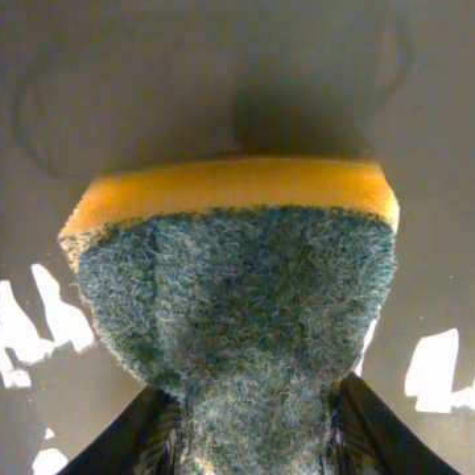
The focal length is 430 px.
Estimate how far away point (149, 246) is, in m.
0.067
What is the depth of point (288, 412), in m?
0.077
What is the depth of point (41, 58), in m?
0.080
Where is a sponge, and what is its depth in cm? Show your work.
Position in the image: (230, 251)
Endpoints: (94, 316), (378, 316)
Span in pixels = 378 - 94 = 284 px
True span ≈ 4.8 cm
Distance = focal length * true span / span in pixels = 430 * 4.8 / 284 = 7.3 cm
